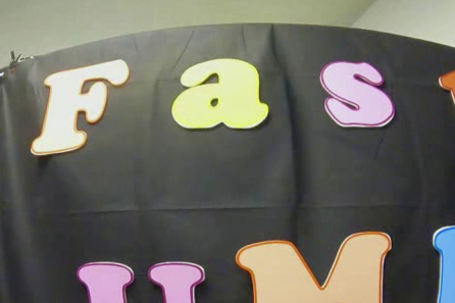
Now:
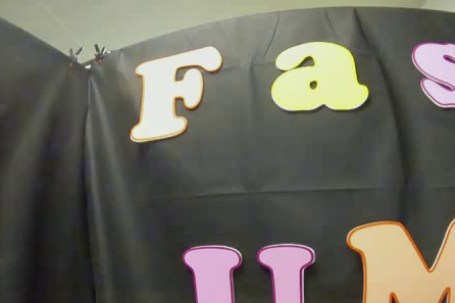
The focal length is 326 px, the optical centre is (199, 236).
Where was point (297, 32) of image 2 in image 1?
[208, 48]
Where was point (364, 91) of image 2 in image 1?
[264, 109]
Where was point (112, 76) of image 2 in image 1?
[22, 85]
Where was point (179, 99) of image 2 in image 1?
[81, 112]
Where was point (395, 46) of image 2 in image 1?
[304, 64]
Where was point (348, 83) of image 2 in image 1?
[249, 101]
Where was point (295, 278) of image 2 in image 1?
[186, 295]
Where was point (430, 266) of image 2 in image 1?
[321, 284]
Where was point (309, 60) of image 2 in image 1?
[214, 77]
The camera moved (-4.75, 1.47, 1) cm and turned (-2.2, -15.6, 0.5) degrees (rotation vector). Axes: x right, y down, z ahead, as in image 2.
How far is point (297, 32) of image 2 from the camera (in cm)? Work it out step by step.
Match in image 1: (208, 48)
Lens distortion: too large to triangulate
Depth ~ 70.7 cm
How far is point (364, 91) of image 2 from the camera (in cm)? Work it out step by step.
Match in image 1: (264, 109)
Lens distortion: too large to triangulate
Depth ~ 64.4 cm
